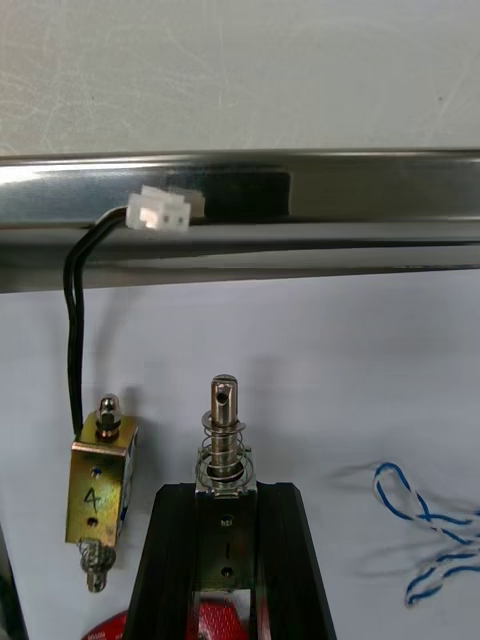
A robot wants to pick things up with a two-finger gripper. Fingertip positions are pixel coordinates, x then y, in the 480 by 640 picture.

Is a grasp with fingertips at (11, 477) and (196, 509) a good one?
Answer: Yes

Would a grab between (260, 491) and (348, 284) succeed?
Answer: No

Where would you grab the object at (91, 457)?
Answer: [[40, 446], [176, 463]]

